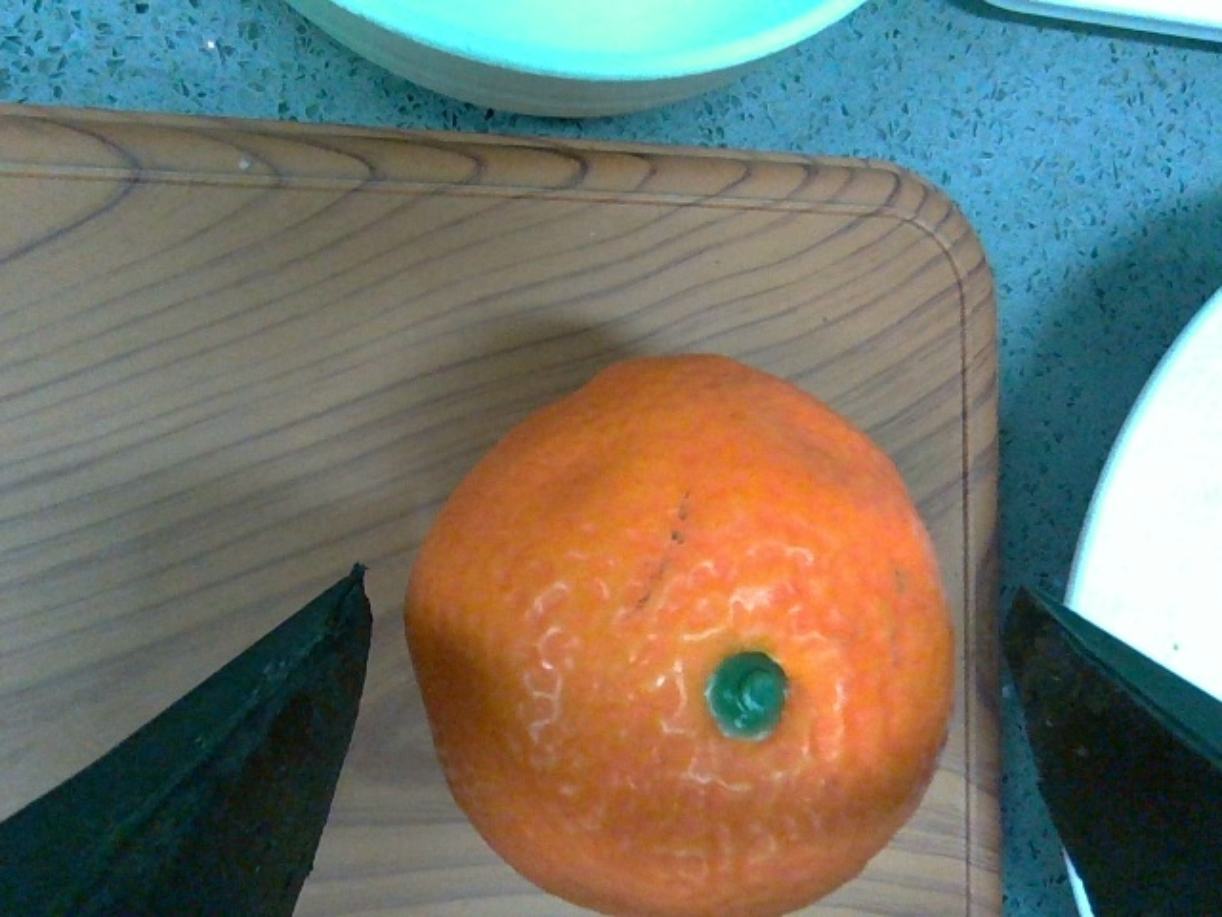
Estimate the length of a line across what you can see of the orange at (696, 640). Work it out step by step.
Actual size ~ 6.2 cm
Edge pixels: (428, 717), (938, 571)
Size in pixels = sqrt((938 - 428)**2 + (717 - 571)**2) = 530 px
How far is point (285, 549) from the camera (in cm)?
13.3
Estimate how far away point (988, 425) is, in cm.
16.4
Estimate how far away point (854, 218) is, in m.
0.158
